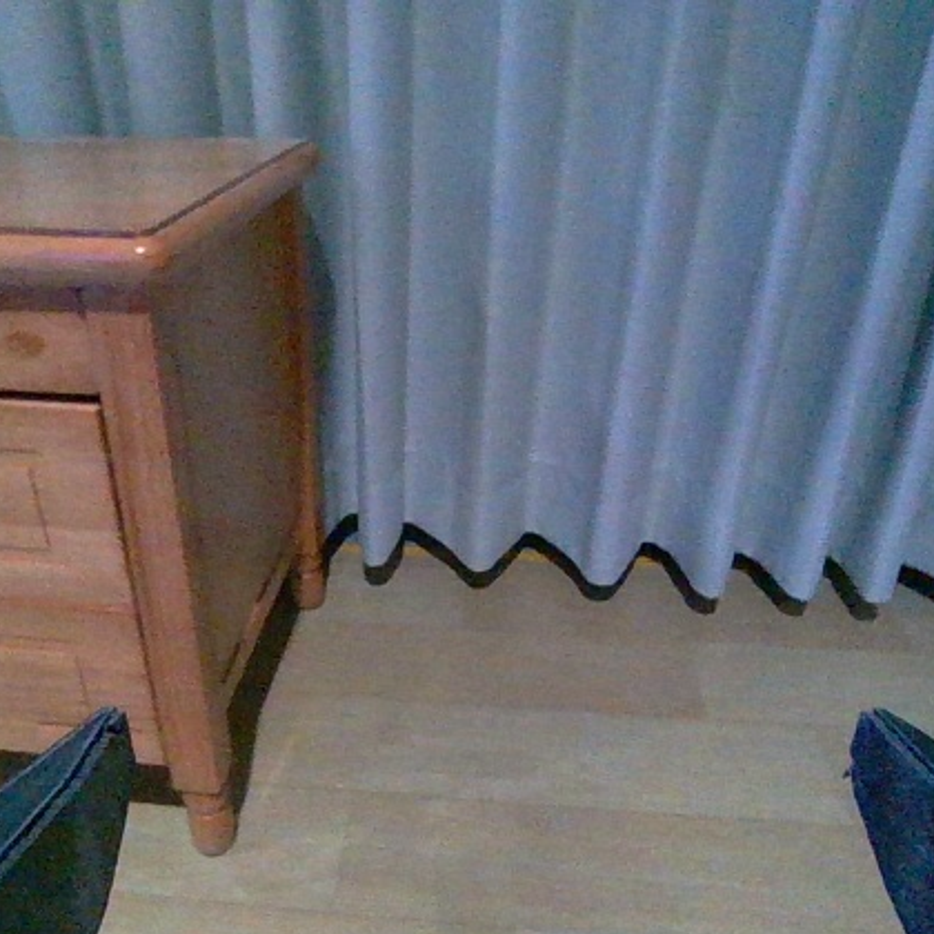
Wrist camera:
**State the distance between the gripper fingertips and the nightstand seen at <181, 247>. Answer in m. Digits only.**
0.435

